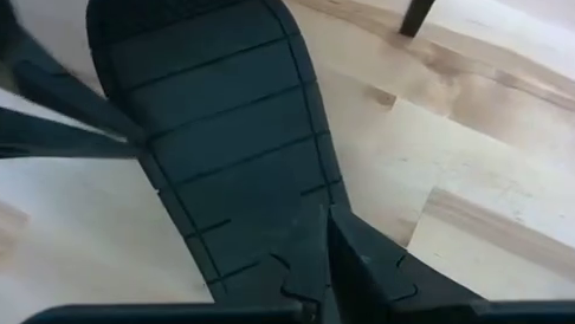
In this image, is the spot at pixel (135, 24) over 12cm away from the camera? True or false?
True

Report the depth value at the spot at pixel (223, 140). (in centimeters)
20.0cm

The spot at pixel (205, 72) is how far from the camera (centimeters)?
19.5cm

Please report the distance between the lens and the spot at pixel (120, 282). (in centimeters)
25.4cm

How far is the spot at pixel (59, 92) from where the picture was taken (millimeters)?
145mm

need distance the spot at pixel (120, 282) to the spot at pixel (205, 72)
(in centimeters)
15.2cm

